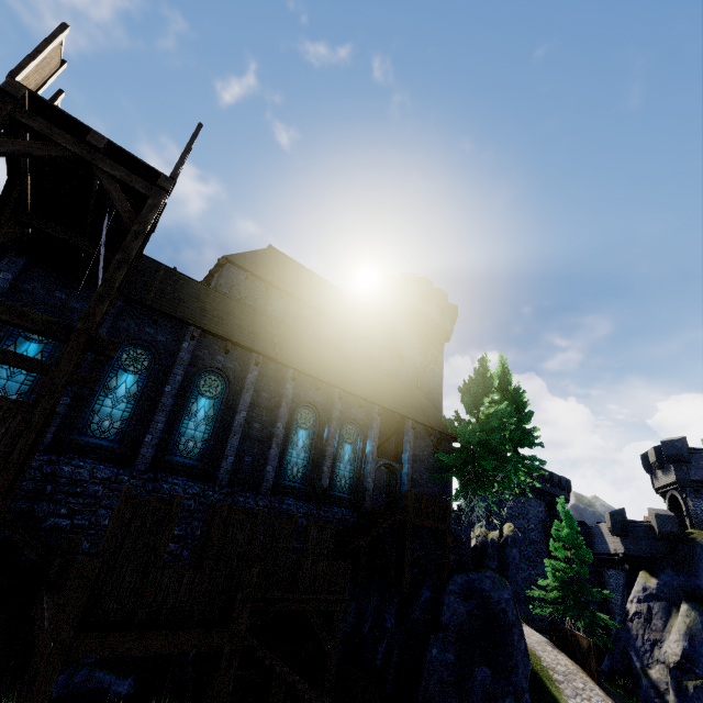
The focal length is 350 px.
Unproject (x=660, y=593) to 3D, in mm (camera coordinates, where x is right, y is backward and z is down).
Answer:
(21594, -24547, 16914)

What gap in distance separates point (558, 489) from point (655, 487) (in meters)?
16.6

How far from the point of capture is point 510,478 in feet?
83.0

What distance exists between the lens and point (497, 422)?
2072cm

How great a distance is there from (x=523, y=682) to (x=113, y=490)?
62.4 ft

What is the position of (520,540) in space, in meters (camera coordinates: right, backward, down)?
(10.96, -22.84, 12.31)

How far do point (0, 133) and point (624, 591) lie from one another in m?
43.3

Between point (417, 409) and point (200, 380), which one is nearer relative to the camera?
point (200, 380)

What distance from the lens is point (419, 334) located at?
31.3 metres

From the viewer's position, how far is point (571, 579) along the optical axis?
1095 inches

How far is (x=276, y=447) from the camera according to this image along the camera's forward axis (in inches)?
627

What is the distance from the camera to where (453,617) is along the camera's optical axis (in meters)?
15.8

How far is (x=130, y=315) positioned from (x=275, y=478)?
30.0 ft

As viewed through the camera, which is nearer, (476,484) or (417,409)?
(476,484)

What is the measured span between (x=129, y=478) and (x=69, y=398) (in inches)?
131

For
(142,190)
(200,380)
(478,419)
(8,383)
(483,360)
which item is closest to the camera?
(142,190)

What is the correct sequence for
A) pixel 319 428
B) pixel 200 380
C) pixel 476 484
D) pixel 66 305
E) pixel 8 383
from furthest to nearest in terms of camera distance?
pixel 476 484 → pixel 319 428 → pixel 200 380 → pixel 66 305 → pixel 8 383

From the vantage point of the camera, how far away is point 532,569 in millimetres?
40031

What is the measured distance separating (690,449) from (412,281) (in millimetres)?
26648

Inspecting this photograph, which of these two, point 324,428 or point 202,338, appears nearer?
point 202,338

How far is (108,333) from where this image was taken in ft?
43.4

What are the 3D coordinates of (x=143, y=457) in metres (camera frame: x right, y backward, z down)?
(-7.43, -12.55, 3.78)

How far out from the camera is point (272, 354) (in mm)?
17203
